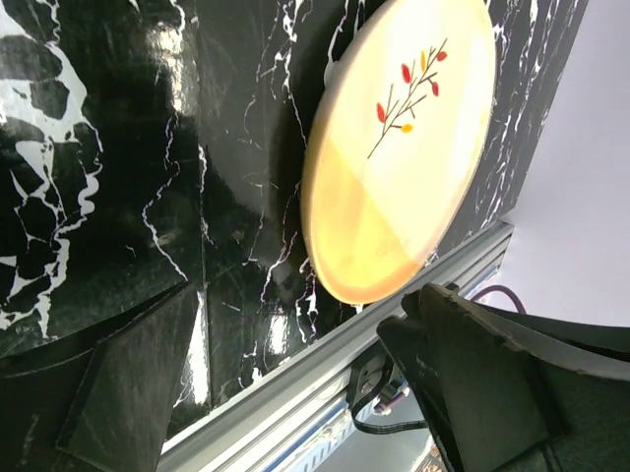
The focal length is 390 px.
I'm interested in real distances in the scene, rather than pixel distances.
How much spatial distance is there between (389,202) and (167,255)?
15.2cm

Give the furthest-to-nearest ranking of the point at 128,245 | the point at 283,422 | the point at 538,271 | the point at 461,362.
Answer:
1. the point at 538,271
2. the point at 283,422
3. the point at 128,245
4. the point at 461,362

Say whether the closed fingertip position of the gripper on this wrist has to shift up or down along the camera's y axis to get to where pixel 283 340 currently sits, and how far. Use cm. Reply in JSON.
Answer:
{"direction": "down", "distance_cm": 4.5}

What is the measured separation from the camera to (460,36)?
24.1 cm

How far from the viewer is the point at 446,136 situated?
28.0 cm

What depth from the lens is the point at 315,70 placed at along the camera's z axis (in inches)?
6.92

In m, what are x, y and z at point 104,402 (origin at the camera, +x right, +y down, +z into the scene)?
(-0.046, 0.035, 0.082)

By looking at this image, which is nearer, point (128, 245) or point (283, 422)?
point (128, 245)

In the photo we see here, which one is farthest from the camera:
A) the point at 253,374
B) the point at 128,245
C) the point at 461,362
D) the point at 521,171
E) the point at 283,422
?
the point at 521,171

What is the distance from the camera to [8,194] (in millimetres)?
109

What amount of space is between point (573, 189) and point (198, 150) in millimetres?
553

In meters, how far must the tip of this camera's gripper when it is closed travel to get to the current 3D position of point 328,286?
0.084

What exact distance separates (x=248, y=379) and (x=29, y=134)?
175 mm

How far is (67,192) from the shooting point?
12.0 cm

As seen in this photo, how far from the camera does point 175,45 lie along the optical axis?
12.6 centimetres

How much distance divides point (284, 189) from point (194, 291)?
0.072 m

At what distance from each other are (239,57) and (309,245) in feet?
0.315

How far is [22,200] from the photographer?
11.1 centimetres

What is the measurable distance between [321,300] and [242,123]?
140 millimetres

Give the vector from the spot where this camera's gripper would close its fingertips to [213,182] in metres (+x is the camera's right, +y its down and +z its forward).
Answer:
(-0.041, -0.043, 0.009)

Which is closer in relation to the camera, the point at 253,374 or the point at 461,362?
the point at 461,362

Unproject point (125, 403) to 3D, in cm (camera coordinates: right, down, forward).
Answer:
(-4.6, 3.9, 9.1)

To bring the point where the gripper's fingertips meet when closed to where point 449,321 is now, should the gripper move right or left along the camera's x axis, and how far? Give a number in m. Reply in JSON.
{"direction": "right", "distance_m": 0.043}

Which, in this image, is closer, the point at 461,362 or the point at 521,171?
the point at 461,362

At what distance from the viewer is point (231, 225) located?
0.175 meters

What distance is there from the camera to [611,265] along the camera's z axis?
1.736 feet

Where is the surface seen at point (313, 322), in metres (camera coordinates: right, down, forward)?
(-0.002, 0.056, 0.263)
